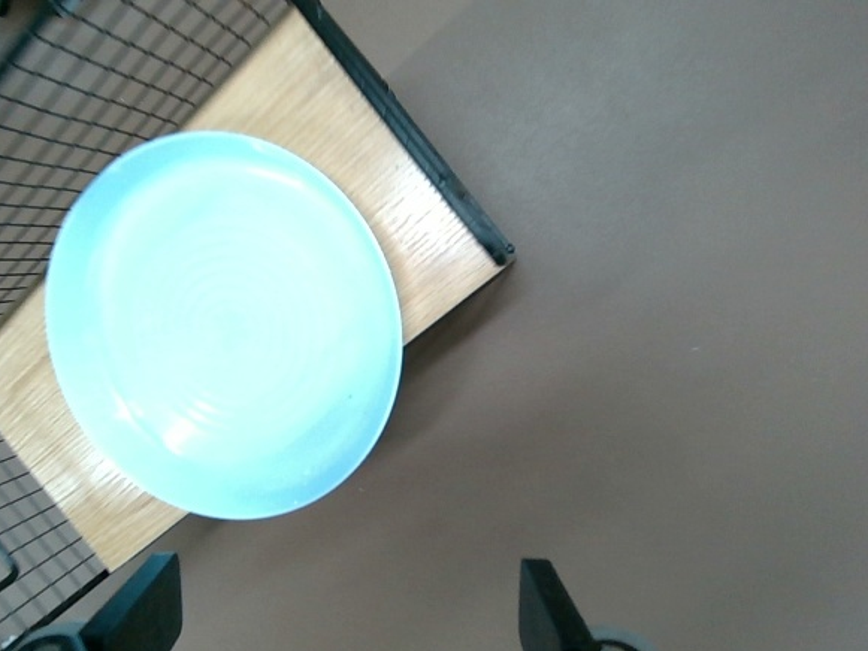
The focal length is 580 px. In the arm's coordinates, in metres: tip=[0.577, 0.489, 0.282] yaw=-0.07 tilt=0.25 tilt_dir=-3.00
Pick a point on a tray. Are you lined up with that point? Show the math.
Tray: pixel (428, 254)
Spot straight below the gripper: (468, 377)
Gap right in the picture ≈ -0.002 m
Gap up in the picture ≈ 0.089 m
Picture right, in the arm's axes = (cos(yaw), sin(yaw)) = (cos(-0.07), sin(-0.07)) = (0.998, -0.070)
Picture up, in the arm's axes = (-sin(yaw), cos(yaw)) = (0.070, 0.998)
Move = gap right · picture right + gap up · picture up = -0.002 · (0.998, -0.070) + 0.089 · (0.070, 0.998) = (0.004, 0.089) m
New position = tip + move = (0.577, 0.489) + (0.004, 0.089) = (0.581, 0.578) m
Distance to move = √(0.004² + 0.089²) = 0.089 m
Lined up (within 0.02 m)? 0.089 ≥ 0.02, so no
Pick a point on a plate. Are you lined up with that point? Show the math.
Plate: pixel (223, 320)
Spot straight below the gripper: (468, 377)
Gap right in the picture ≈ -0.110 m
Gap up in the picture ≈ 0.057 m
Picture right, in the arm's axes = (cos(yaw), sin(yaw)) = (cos(-0.07), sin(-0.07)) = (0.998, -0.070)
Picture up, in the arm's axes = (-sin(yaw), cos(yaw)) = (0.070, 0.998)
Move = gap right · picture right + gap up · picture up = -0.110 · (0.998, -0.070) + 0.057 · (0.070, 0.998) = (-0.106, 0.065) m
New position = tip + move = (0.577, 0.489) + (-0.106, 0.065) = (0.471, 0.554) m
Distance to move = √((-0.106)² + 0.065²) = 0.124 m
Lined up (within 0.02 m)? 0.124 ≥ 0.02, so no
